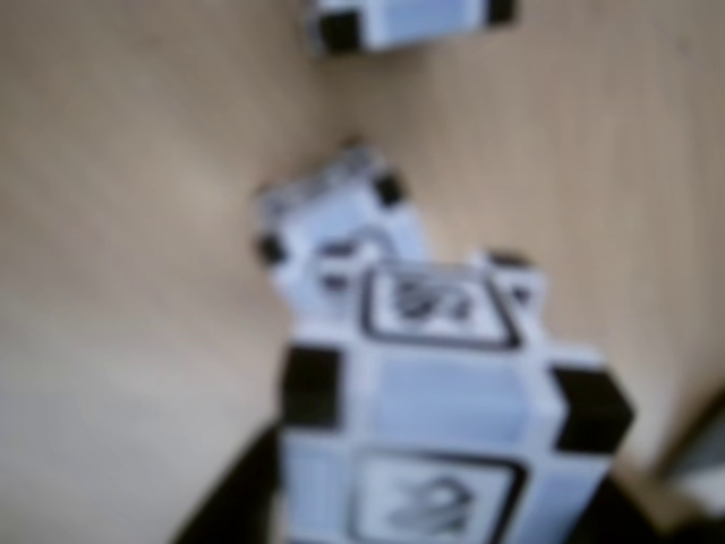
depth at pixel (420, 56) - 4.7 inches
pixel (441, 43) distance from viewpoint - 4.6 inches
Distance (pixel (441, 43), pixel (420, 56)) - 0.4 inches
